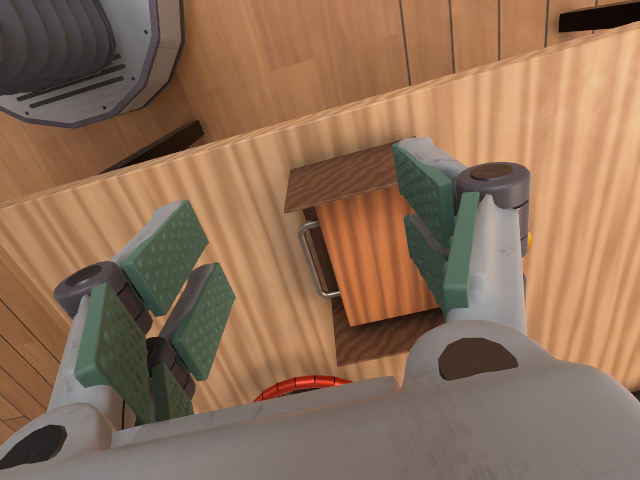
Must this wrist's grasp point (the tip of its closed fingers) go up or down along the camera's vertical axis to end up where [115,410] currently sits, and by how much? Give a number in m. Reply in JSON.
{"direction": "down", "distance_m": 0.028}

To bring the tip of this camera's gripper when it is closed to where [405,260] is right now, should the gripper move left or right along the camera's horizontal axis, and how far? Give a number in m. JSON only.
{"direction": "right", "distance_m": 0.106}

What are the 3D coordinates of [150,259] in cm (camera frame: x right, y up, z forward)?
(-5.0, -0.6, 9.9)

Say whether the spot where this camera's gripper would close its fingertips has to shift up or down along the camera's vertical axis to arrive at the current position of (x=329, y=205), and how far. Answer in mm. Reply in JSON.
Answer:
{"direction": "up", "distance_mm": 38}

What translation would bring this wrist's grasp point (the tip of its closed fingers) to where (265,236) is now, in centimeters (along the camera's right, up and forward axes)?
(-7.1, 0.6, 34.5)

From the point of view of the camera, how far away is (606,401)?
0.029 meters

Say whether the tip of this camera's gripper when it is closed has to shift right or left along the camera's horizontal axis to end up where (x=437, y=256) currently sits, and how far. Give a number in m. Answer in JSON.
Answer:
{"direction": "right", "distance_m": 0.043}

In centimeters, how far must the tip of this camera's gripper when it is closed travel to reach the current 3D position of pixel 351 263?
27.1

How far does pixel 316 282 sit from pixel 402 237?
12.8 centimetres

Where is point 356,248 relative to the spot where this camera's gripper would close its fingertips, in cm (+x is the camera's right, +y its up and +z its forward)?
(4.7, -0.9, 25.6)

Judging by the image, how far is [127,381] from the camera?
0.220 feet

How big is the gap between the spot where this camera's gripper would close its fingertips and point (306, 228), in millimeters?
272

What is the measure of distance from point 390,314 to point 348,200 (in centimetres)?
17.0

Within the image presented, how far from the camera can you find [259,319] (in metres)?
0.548

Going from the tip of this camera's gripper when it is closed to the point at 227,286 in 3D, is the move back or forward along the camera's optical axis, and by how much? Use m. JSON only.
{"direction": "forward", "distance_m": 0.019}

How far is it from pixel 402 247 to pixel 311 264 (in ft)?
0.376

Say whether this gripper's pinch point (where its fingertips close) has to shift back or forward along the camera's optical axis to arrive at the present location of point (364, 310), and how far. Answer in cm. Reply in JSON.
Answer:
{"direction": "forward", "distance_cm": 30.1}

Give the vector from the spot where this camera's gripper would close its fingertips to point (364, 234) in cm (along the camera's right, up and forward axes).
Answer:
(5.5, 0.7, 24.8)

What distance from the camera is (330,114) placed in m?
0.402

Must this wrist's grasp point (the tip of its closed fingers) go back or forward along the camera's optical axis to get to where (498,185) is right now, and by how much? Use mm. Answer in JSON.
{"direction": "back", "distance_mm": 56}
